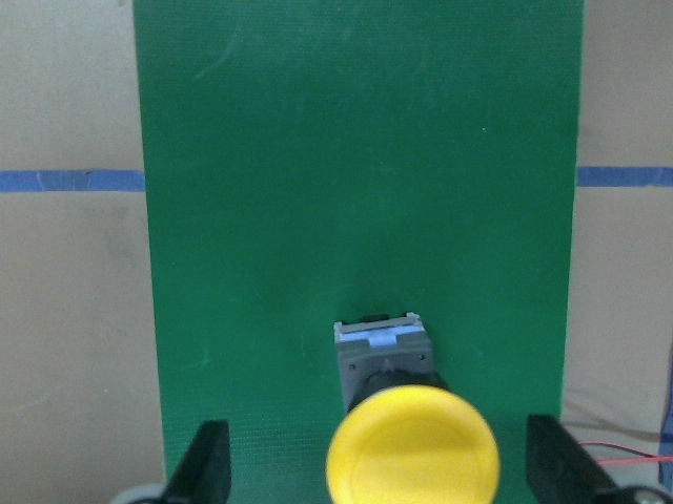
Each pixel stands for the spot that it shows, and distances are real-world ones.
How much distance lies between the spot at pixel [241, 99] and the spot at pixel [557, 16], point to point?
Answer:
0.108 m.
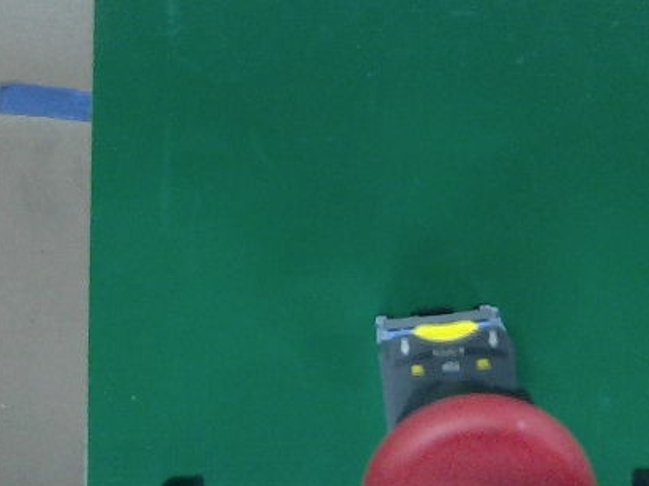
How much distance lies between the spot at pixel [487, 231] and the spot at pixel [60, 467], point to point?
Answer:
0.180 m.
